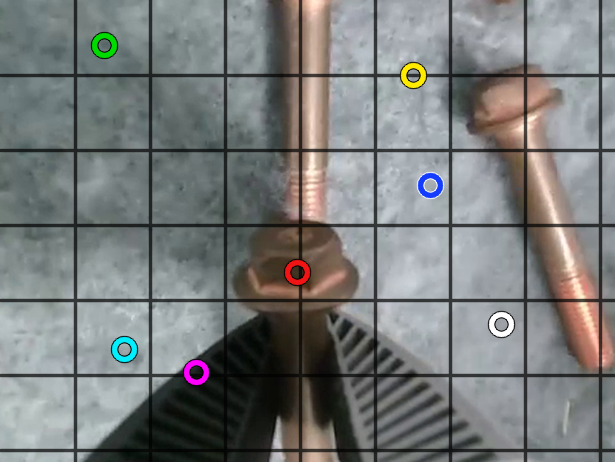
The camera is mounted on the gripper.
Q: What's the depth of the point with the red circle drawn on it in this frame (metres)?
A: 0.101 metres
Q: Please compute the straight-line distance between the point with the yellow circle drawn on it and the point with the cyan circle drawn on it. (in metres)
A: 0.094 metres
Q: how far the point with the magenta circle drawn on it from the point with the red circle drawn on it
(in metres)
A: 0.026 metres
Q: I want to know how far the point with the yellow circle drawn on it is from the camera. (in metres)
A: 0.130 metres
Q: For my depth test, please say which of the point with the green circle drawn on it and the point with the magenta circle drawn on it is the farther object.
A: The point with the green circle drawn on it
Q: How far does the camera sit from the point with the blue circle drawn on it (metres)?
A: 0.135 metres
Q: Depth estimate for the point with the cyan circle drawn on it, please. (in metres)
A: 0.142 metres
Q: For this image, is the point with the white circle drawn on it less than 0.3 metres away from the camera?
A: Yes
